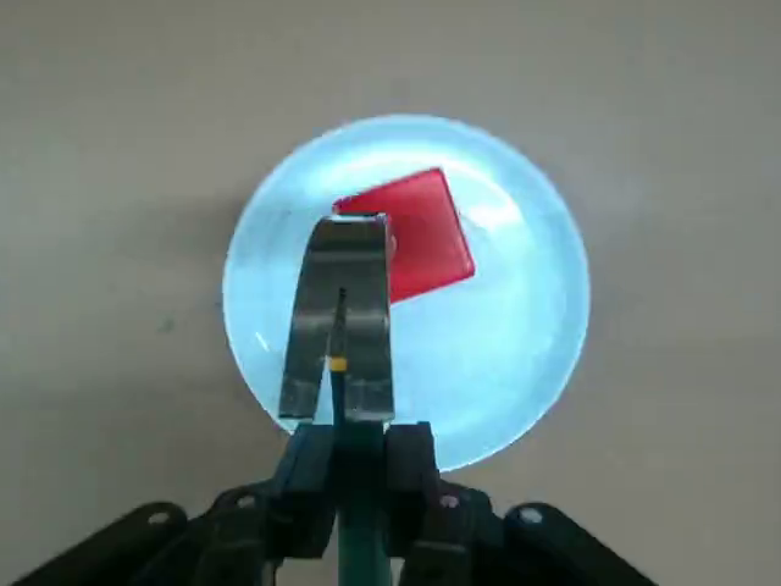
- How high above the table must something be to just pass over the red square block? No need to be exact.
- Around 2 inches
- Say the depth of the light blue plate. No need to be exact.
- Around 10 inches
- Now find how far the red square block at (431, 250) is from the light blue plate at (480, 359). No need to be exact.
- Around 3 inches
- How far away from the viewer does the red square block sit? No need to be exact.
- Around 8 inches
